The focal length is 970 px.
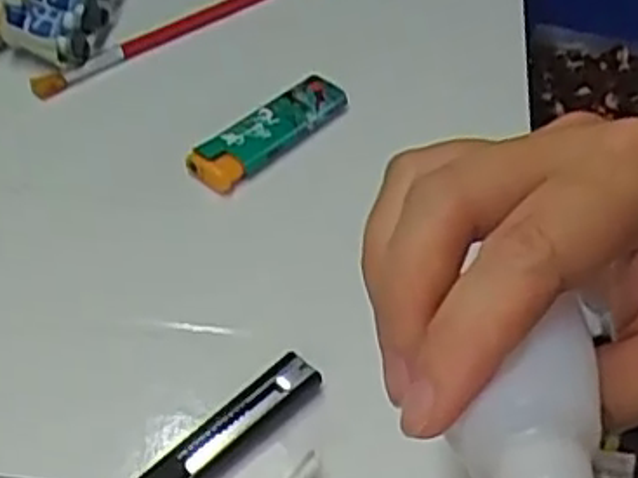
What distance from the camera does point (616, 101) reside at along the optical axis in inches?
43.25

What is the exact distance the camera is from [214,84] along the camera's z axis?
19.91 inches

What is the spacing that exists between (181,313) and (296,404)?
0.062 m

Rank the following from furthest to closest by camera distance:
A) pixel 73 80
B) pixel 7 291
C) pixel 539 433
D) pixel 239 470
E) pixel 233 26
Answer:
pixel 233 26 → pixel 73 80 → pixel 7 291 → pixel 239 470 → pixel 539 433

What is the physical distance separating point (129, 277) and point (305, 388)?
0.083m

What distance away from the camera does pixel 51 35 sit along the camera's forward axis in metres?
0.428

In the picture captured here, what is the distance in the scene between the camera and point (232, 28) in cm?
48.5

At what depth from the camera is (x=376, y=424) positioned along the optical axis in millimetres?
321

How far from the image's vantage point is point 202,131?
1.751ft

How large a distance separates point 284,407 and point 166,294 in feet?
0.229

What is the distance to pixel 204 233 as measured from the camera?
38.0cm

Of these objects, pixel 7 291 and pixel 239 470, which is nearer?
pixel 239 470

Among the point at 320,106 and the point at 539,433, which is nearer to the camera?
the point at 539,433

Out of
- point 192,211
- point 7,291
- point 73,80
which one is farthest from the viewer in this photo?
point 73,80

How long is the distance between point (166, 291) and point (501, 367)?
0.203 m

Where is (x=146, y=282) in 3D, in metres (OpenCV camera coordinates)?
(-0.064, 0.016, 0.359)

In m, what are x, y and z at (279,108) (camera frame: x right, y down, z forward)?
(-0.017, -0.056, 0.417)

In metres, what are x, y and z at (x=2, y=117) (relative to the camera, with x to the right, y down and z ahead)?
(-0.134, -0.051, 0.410)

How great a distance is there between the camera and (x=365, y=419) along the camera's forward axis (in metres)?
0.322

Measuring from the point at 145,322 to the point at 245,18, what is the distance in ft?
0.649

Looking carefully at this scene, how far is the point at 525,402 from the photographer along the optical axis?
17.5cm

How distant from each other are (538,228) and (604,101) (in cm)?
96.1

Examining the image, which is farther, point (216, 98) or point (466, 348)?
point (216, 98)
